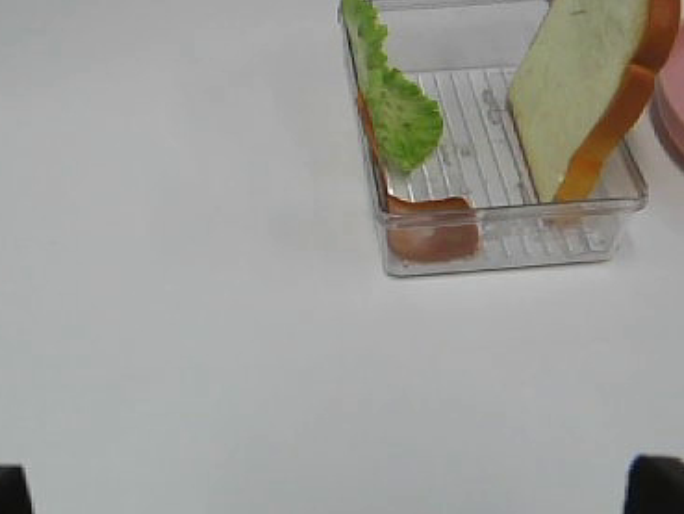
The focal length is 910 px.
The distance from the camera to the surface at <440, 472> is 39.9 cm.
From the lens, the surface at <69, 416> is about 41.5 cm away.
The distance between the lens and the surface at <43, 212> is 50.3 cm.
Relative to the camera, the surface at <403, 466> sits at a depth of 40.1 cm.
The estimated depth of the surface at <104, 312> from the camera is 45.7 cm.
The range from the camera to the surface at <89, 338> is 44.6 cm.
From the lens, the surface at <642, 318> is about 46.0 cm away.
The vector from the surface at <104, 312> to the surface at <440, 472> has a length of 18.5 cm.
